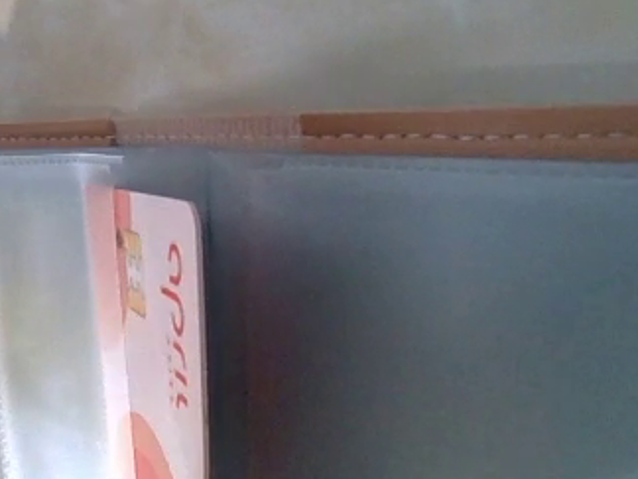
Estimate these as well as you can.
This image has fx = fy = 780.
What depth would a depth sensor at the camera report for the spot at (473, 401)? Round it. About 9cm
What depth would a depth sensor at the camera report for the spot at (572, 131)? Round it. About 9cm
What depth would a depth sensor at the camera report for the spot at (50, 174)? Round it. About 13cm
What depth would a depth sensor at the camera report for the spot at (420, 416)? Round it. About 10cm
What depth would a depth sensor at the camera report for the spot at (619, 385)? Round it. About 8cm
What depth would a depth sensor at the camera report for the spot at (467, 146)? Round it. About 9cm
Can you estimate how far the spot at (550, 353) is from the spot at (420, 416)? Round it. About 2cm
